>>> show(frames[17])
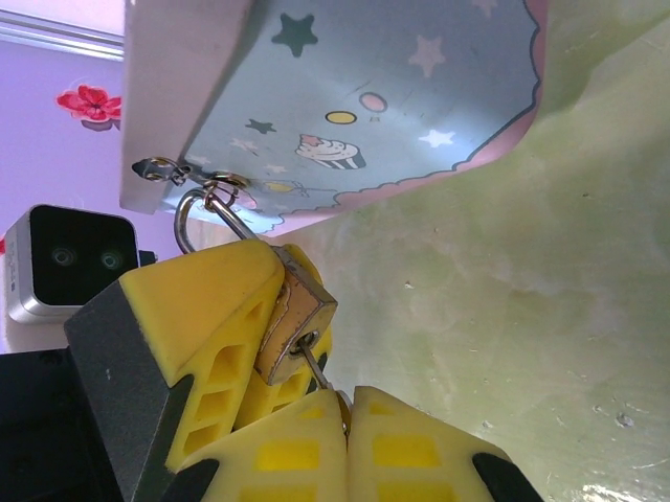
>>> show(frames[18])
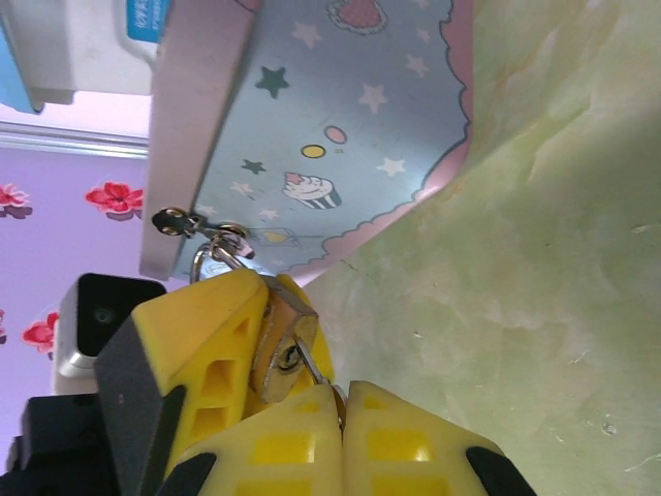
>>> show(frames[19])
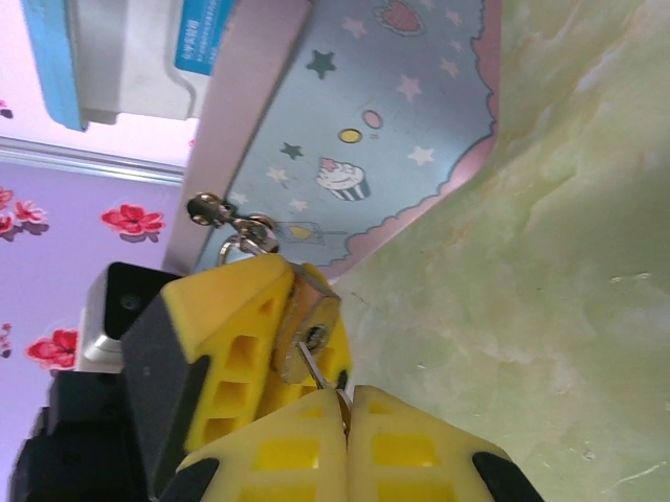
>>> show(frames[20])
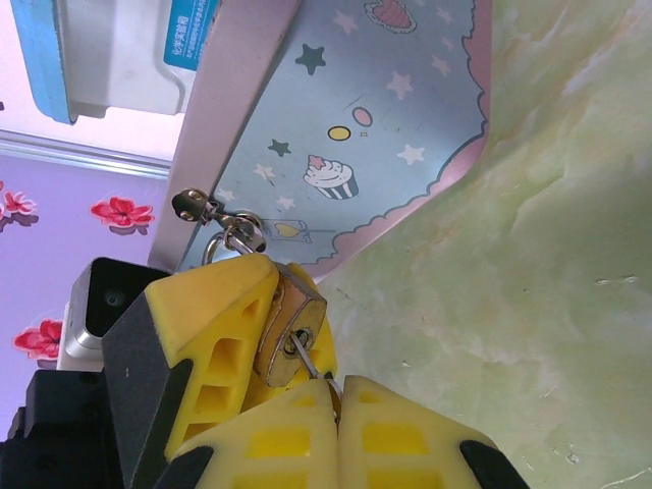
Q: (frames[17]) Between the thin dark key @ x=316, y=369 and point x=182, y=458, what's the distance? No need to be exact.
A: About 40 millimetres.
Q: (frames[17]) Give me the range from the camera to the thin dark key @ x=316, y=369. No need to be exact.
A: About 114 millimetres.
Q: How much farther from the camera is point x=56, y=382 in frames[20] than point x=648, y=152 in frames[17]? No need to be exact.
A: 48 millimetres.
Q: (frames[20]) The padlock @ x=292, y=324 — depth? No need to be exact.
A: About 111 millimetres.
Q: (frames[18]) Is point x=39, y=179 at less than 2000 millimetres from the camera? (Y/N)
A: Y.
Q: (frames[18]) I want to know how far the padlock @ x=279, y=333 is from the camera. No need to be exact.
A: About 111 millimetres.
